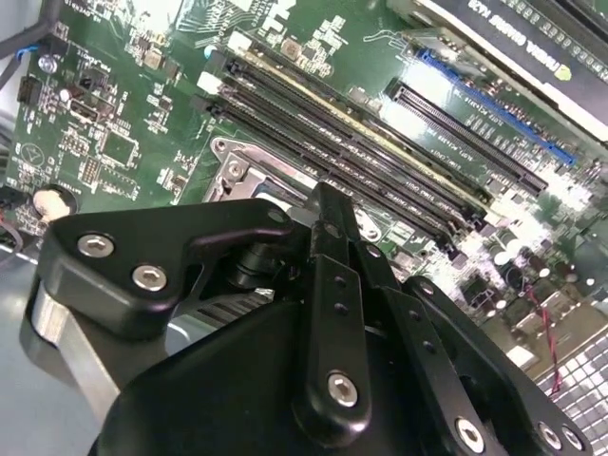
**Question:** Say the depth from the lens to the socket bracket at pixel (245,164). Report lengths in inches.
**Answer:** approximately 7.5 in

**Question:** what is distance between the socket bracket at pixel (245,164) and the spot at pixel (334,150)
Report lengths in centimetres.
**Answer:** approximately 4.6 cm

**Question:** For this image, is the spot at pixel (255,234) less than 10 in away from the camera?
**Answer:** yes

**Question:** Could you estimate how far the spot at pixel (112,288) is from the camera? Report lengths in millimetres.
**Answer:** approximately 67 mm

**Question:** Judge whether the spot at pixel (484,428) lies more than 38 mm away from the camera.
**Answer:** yes

